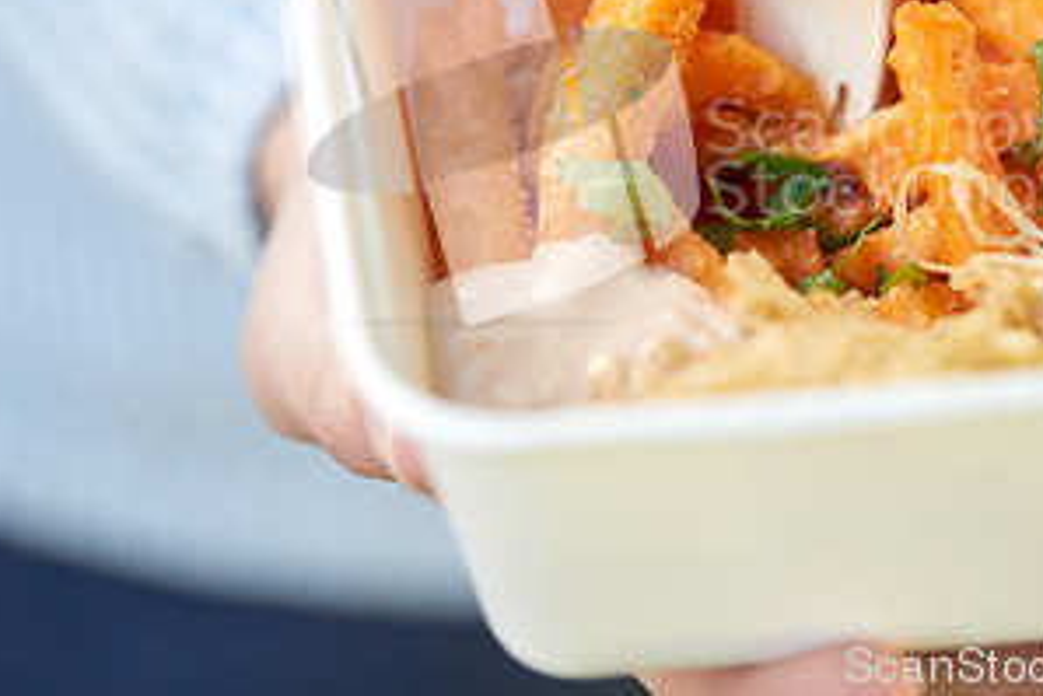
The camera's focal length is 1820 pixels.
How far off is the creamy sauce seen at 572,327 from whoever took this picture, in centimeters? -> Roughly 22.6 cm from the viewpoint.
